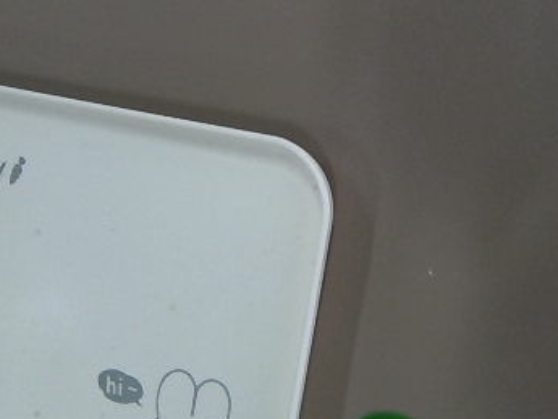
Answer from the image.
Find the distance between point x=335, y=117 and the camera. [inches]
About 13.4 in
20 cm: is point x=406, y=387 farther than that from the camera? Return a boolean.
True
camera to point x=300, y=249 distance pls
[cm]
About 34.8 cm
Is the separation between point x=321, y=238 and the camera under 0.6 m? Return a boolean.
True
